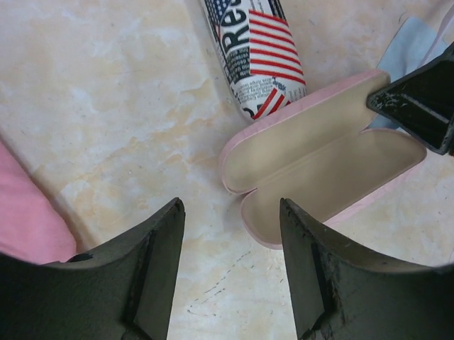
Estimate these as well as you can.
the flag-printed case at (252, 57) approach depth from the gripper tips (cm)	11.8
sideways alignment to the flag-printed case at (252, 57) (cm)	1.5 to the right
